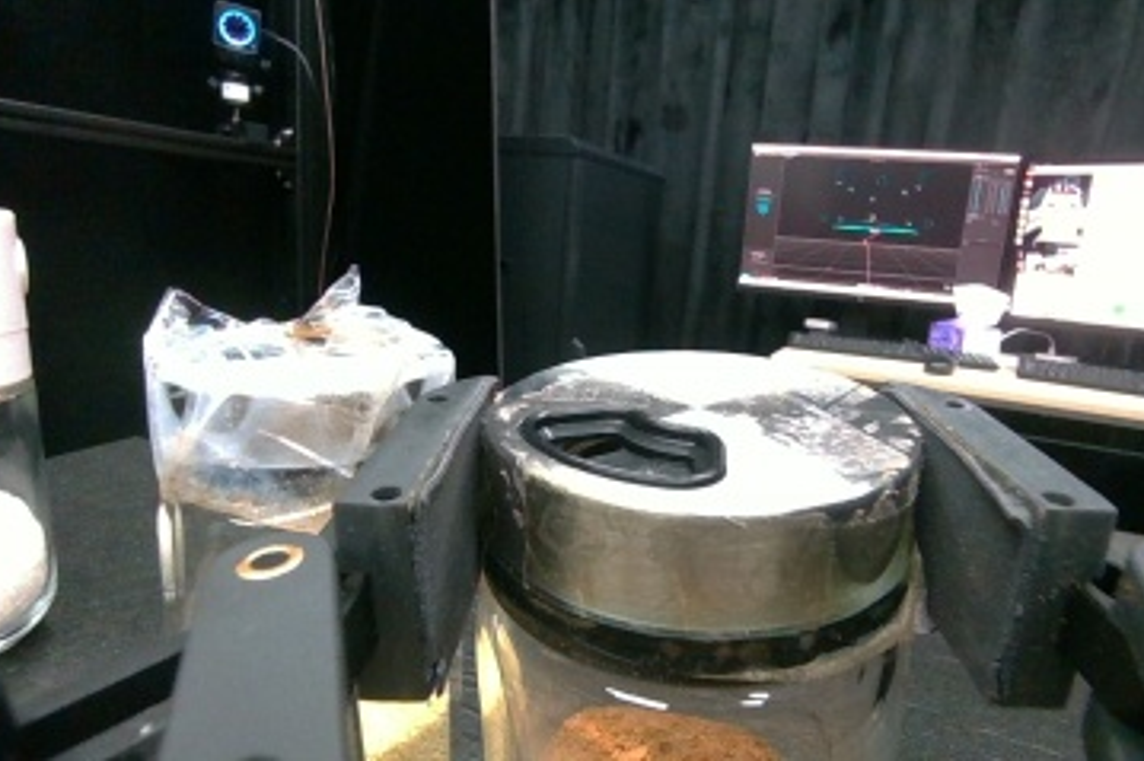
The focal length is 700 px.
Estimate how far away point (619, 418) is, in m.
0.089
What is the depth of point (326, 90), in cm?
135.8
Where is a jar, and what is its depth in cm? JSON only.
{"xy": [699, 593], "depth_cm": 6.9}
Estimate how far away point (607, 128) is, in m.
2.141
